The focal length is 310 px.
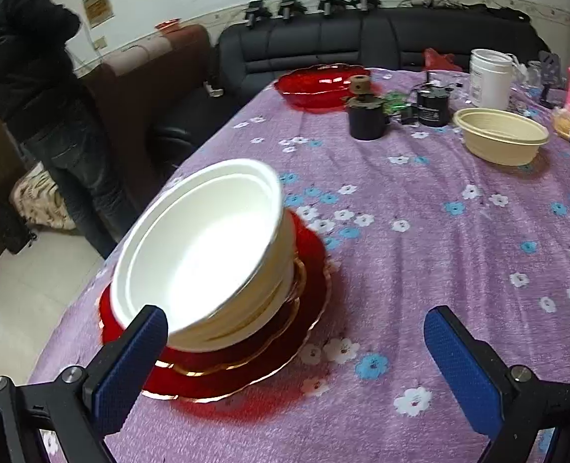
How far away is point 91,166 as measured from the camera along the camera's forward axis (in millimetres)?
985

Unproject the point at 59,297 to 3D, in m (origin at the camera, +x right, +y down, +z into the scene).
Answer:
(-1.305, 0.393, 1.393)

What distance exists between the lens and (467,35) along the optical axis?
41.54 inches

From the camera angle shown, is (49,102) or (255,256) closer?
(255,256)

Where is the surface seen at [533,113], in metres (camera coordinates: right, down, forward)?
(0.477, -0.222, 0.411)

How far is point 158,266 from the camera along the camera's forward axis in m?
0.243

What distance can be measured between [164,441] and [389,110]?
52.4cm

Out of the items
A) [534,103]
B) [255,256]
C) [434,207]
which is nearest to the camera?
[255,256]

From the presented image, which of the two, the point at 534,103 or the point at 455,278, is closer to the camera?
the point at 455,278

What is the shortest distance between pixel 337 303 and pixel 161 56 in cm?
153.4

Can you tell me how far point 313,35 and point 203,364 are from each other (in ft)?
4.960

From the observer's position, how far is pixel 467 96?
493mm

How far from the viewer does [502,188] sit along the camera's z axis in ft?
0.996

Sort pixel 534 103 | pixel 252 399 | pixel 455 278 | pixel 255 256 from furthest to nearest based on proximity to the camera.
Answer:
pixel 534 103, pixel 455 278, pixel 252 399, pixel 255 256

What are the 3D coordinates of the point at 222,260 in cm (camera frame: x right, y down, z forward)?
(-5.1, 2.4, 24.7)

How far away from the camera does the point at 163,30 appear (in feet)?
4.485

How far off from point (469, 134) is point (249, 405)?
0.388m

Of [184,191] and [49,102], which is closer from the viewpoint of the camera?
[184,191]

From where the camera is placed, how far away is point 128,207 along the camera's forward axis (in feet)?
3.928

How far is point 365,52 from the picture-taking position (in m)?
1.244

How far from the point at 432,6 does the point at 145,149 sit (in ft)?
5.337

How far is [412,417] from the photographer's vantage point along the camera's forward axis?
167 millimetres

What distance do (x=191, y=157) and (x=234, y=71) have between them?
4.150ft
